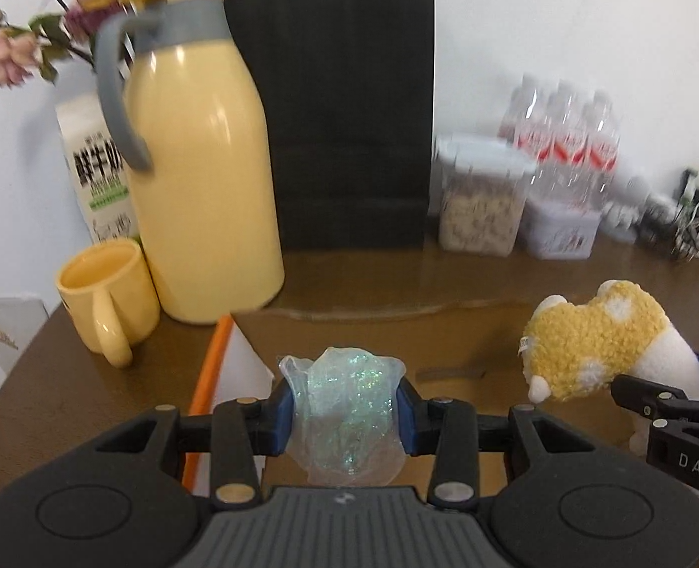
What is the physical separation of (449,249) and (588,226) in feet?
0.658

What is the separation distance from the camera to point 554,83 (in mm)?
432

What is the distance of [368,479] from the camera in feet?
0.396

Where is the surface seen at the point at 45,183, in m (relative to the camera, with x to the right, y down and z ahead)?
(-0.565, -0.191, 0.505)

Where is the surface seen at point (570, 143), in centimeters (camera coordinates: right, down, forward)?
(31.6, -20.3, 44.1)

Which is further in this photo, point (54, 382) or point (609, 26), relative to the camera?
point (609, 26)

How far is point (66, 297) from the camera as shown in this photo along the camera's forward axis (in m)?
0.264

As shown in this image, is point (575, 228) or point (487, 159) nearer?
point (487, 159)

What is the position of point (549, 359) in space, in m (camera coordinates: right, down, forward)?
(0.107, 0.040, 0.177)

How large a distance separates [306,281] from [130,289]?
0.616 ft

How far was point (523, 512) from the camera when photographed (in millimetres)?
50

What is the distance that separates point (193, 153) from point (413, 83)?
237 mm

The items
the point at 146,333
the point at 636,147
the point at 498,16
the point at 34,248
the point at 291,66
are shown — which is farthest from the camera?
the point at 34,248

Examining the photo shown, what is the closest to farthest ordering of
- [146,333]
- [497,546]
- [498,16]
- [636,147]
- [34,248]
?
[497,546] → [146,333] → [498,16] → [636,147] → [34,248]

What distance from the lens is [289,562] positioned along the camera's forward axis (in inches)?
1.66

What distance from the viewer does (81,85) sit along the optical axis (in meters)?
0.384

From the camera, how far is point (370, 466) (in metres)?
0.121

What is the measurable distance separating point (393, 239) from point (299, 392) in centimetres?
34.4

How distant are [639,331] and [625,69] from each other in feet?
1.729

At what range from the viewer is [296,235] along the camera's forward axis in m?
0.453

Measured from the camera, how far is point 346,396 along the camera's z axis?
12.7 cm

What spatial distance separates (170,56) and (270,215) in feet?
0.577

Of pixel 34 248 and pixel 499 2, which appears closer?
pixel 499 2
